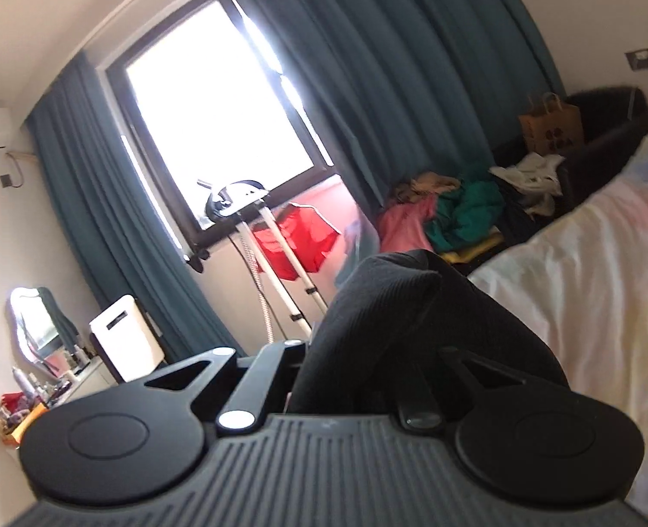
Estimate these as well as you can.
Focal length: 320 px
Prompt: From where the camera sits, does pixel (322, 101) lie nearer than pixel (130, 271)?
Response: Yes

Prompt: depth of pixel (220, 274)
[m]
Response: 1.83 m

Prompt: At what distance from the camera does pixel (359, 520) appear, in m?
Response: 0.04 m

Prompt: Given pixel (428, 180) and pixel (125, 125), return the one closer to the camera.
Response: Pixel (428, 180)

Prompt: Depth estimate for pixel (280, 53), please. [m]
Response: 1.27 m

